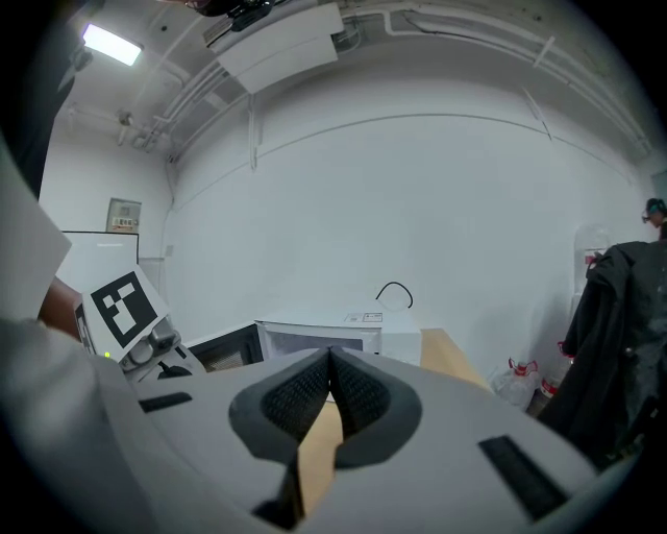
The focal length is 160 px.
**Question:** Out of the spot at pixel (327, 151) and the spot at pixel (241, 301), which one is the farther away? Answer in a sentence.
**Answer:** Between the spot at pixel (327, 151) and the spot at pixel (241, 301), the more distant from the lens is the spot at pixel (241, 301).

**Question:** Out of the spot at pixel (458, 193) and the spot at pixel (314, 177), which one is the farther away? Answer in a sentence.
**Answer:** Between the spot at pixel (458, 193) and the spot at pixel (314, 177), the more distant from the lens is the spot at pixel (314, 177).

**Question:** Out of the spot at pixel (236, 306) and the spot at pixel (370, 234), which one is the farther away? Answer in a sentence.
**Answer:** Between the spot at pixel (236, 306) and the spot at pixel (370, 234), the more distant from the lens is the spot at pixel (236, 306).

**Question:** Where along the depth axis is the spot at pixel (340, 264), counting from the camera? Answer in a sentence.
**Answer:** Seen from the camera, the spot at pixel (340, 264) lies at a depth of 905 mm.

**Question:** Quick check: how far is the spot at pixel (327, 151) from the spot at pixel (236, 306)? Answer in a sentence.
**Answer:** The real-world distance between the spot at pixel (327, 151) and the spot at pixel (236, 306) is approximately 1340 mm.

